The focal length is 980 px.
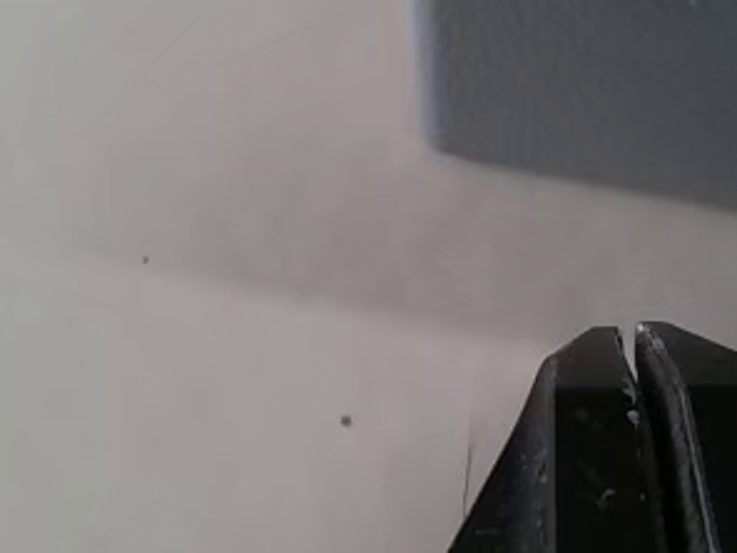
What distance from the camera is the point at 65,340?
119 mm

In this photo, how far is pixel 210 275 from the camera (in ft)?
0.397

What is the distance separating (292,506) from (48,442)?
28mm

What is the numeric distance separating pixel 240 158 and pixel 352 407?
0.035m

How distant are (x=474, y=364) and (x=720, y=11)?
0.160 feet

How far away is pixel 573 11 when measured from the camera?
9.1 centimetres

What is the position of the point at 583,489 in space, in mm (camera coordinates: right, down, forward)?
(15, 15, 66)

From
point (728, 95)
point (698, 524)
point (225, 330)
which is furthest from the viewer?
point (225, 330)

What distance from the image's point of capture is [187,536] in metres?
0.107

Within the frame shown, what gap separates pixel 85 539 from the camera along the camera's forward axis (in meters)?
0.107

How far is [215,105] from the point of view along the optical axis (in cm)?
12.8

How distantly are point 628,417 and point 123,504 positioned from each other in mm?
59

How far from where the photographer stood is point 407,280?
11.9 centimetres

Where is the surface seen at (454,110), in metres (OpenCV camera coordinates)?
(0.010, -0.019, 0.113)

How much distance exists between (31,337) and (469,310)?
50 millimetres

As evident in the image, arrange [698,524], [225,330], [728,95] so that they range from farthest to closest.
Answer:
[225,330]
[728,95]
[698,524]

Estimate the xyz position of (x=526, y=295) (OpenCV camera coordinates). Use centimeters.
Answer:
(1.9, 0.2, 11.7)

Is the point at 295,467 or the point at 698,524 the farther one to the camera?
the point at 295,467

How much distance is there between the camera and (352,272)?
0.120m

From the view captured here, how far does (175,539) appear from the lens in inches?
4.22

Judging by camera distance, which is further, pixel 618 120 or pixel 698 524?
pixel 618 120

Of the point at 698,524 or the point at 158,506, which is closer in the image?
the point at 698,524
